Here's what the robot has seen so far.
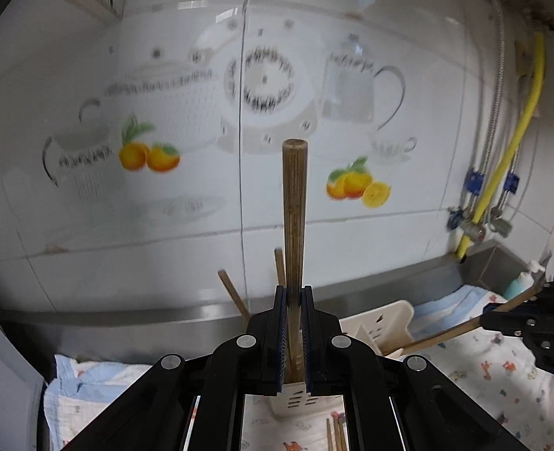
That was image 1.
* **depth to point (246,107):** 217 mm.
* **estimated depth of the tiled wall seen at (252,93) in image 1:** 211 mm.
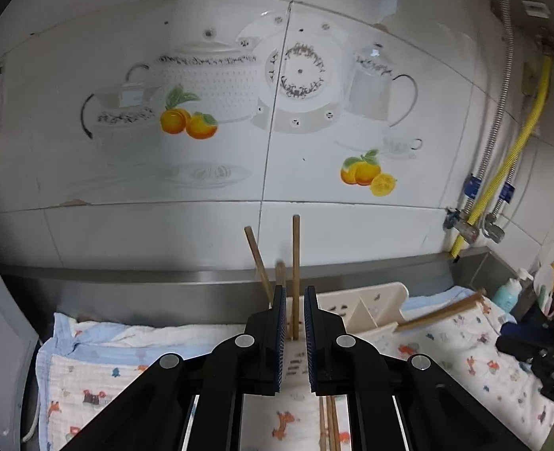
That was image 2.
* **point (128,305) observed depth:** 312 mm.
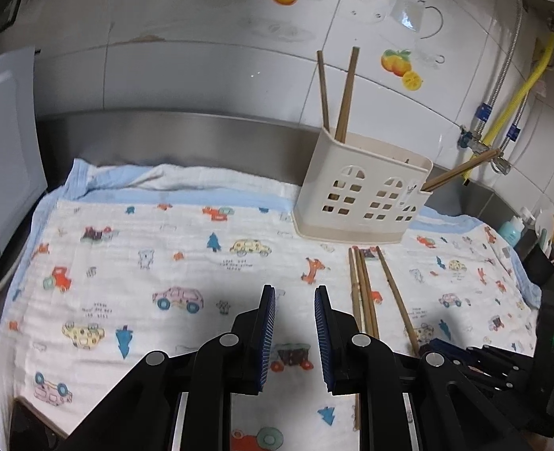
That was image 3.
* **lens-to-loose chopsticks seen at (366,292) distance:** 278 mm.
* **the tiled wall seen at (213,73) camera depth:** 302 mm.
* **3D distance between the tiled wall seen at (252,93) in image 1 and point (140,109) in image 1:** 111 mm.
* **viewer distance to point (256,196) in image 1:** 266 mm.
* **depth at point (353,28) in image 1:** 193 mm.
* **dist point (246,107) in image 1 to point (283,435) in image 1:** 400 mm.
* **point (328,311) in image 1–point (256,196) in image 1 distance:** 211 mm.
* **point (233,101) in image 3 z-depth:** 337 mm.
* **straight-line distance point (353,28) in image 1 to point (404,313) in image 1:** 356 mm.
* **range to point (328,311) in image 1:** 353 mm.
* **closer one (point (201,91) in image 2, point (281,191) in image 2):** Point (201,91) in image 2.
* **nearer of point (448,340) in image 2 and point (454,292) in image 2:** Point (448,340) in image 2.
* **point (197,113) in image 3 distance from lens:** 314 mm.
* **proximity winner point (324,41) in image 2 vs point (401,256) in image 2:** Point (324,41) in image 2.
